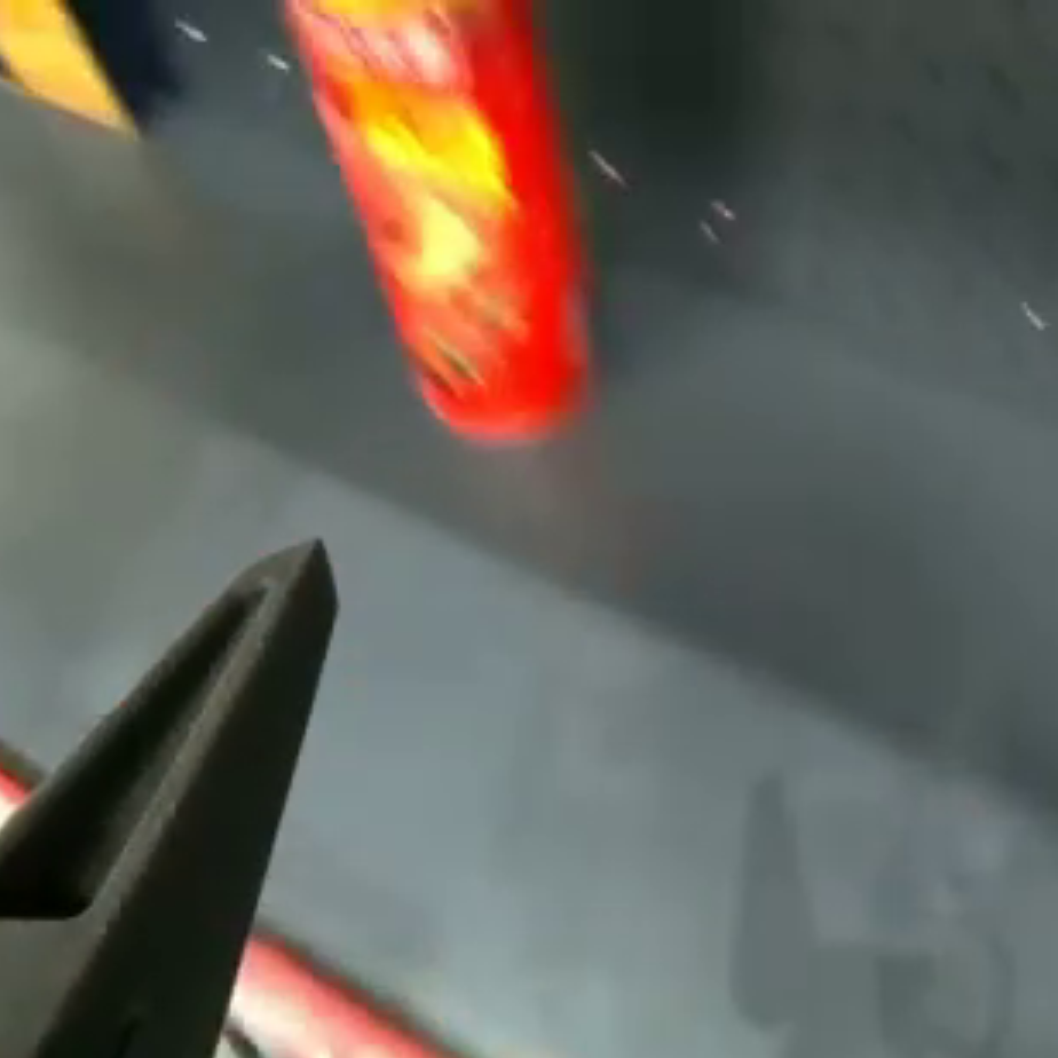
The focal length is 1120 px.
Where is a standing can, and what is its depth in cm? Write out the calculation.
Location: (437, 207)
Endpoints: (366, 229), (570, 181)
Span in the image = sqrt((570 - 366)^2 + (229 - 181)^2) = 210 px
Actual span ≈ 6.8 cm
Distance from the camera = focal length * actual span / span in the image = 1120 * 6.8 / 210 = 36.3 cm
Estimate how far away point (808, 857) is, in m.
0.358
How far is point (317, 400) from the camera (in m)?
0.452
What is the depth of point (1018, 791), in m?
0.367
